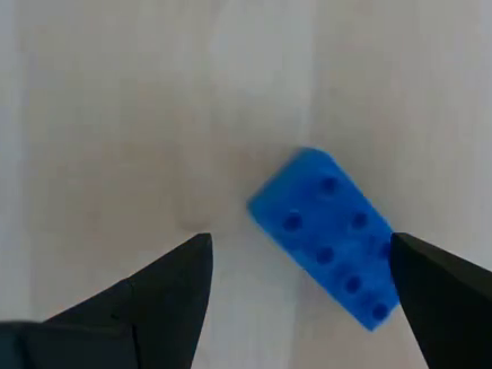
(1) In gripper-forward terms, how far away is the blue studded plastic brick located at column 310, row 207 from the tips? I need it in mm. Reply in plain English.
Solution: To be level with the blue studded plastic brick, the gripper must still advance 12 millimetres.
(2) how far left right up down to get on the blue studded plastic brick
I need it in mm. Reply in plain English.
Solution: Aligning the claw with the blue studded plastic brick in the gripper frame takes 4 millimetres to the right and 7 millimetres up.
